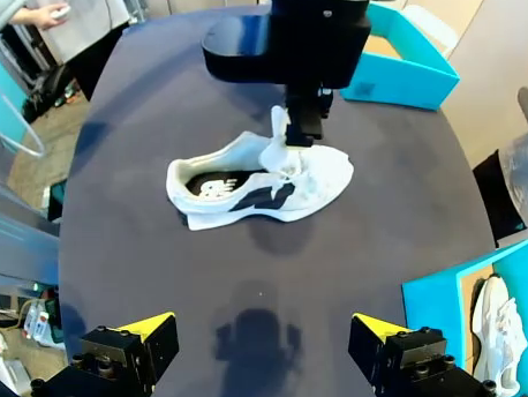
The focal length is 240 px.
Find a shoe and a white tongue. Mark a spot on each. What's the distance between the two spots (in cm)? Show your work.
Shoe: at (256, 175), depth ≈ 29.9 cm
White tongue: at (277, 158), depth ≈ 31.7 cm
Difference in the image plane ≈ 3.9 cm
Depth difference = 31.7 - 29.9 = 1.8 cm
Distance = sqrt(difference in the image plane^2 + depth difference^2) = sqrt(3.9^2 + 1.8^2) = 4.3 cm
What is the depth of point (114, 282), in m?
0.355
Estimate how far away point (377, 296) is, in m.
0.365
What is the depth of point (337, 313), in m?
0.357
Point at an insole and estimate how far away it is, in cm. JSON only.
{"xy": [216, 185], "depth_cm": 35.9}
